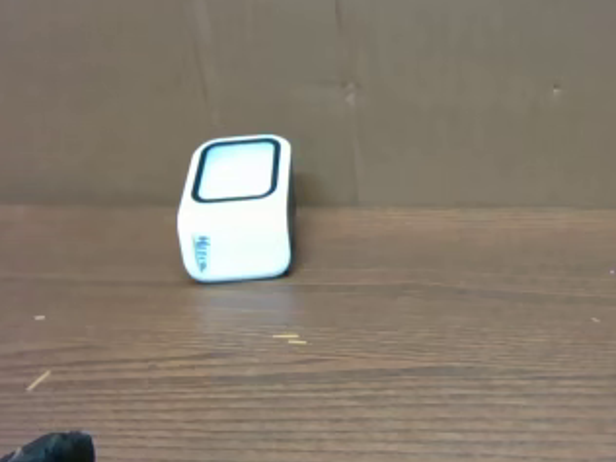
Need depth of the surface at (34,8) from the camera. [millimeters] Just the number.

691

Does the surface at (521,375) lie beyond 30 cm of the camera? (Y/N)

Y

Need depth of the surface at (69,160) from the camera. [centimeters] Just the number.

75.9

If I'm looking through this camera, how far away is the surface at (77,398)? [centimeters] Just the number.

43.0

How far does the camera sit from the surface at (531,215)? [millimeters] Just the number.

589

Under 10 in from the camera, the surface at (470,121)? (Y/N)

N

